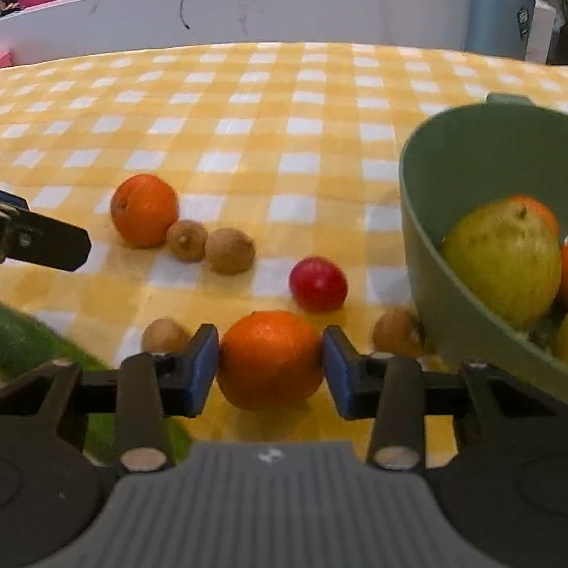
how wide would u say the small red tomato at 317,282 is 30 mm
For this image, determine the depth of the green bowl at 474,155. 235 mm
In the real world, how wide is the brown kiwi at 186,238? 23 mm
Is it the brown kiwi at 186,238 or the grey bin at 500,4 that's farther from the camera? the grey bin
